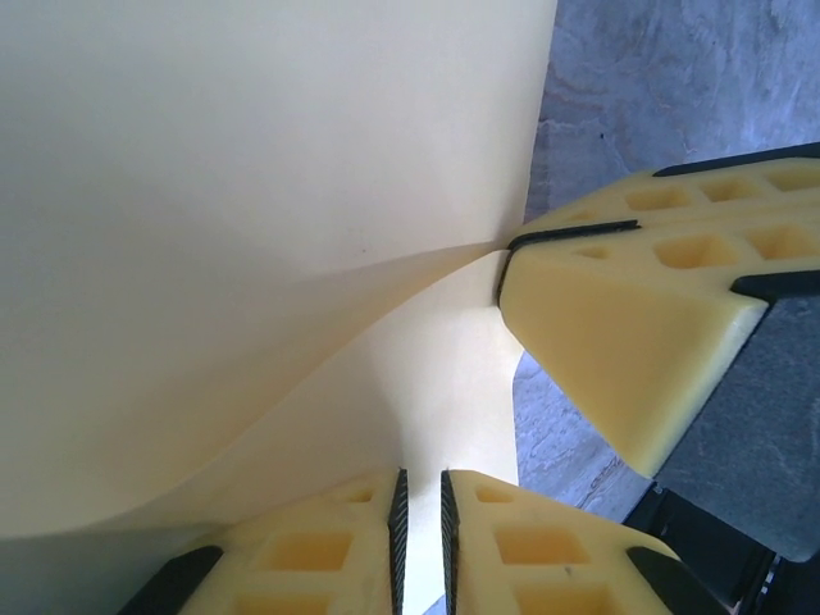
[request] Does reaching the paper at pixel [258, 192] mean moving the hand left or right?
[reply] left
